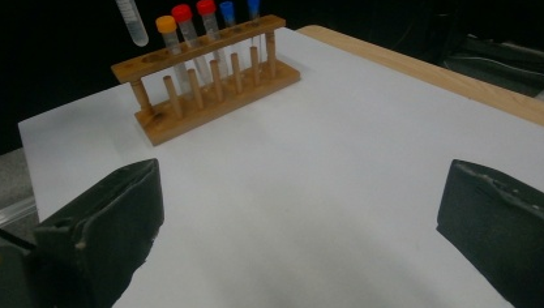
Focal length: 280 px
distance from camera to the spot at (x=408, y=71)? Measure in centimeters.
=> 48.2 cm
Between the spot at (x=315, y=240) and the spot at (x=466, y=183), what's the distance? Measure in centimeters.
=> 18.6 cm
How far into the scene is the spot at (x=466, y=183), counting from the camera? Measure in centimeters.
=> 7.5 cm
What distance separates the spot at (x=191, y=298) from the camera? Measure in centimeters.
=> 21.9 cm
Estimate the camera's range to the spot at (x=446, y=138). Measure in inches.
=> 12.9 in
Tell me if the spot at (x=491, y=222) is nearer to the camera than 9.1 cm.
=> Yep
